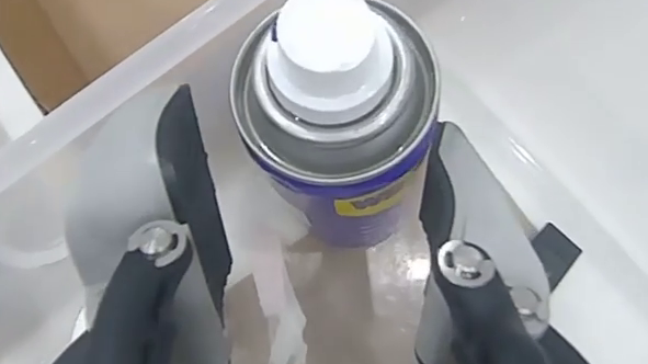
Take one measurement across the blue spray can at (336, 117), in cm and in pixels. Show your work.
Actual span ≈ 4.1 cm
Opposite edges: (270, 178), (424, 38)
Span in the image = √((424 − 270)² + (178 − 38)²) = 208 px
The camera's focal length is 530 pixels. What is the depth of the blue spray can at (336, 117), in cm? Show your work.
Depth = focal length × actual span / span in the image = 530 × 4.1 / 208 = 10.4 cm
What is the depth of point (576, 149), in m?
0.209
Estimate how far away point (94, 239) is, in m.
0.101
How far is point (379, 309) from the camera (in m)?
0.187
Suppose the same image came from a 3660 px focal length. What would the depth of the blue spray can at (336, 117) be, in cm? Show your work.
Depth = focal length × actual span / span in the image = 3660 × 4.1 / 208 = 72.1 cm
